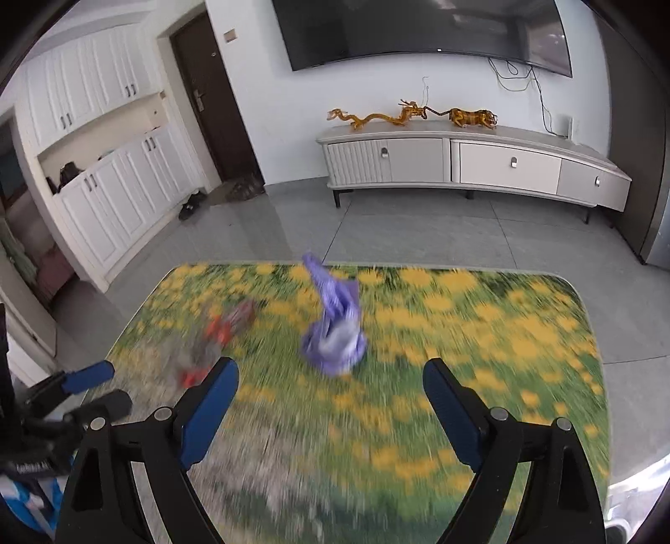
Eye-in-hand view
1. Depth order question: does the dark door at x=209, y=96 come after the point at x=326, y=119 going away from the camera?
Yes.
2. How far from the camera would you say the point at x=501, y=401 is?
Approximately 144 mm.
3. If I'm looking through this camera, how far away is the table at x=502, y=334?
Approximately 181 mm.
